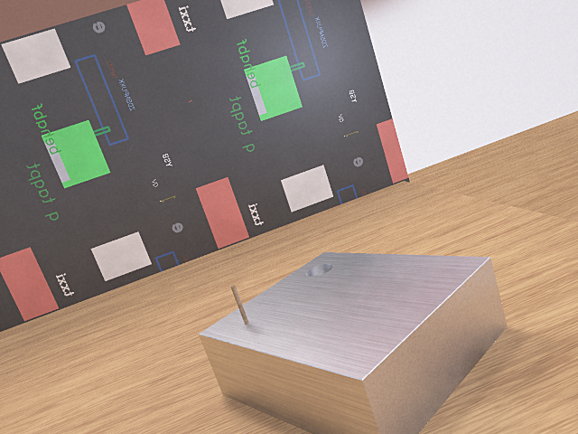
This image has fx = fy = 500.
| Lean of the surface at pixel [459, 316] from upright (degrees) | 0° |
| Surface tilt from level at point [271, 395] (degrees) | 90° |
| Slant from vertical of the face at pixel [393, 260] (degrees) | 90° |
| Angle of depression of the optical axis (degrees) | 13° |
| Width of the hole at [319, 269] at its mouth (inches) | 1.1 inches |
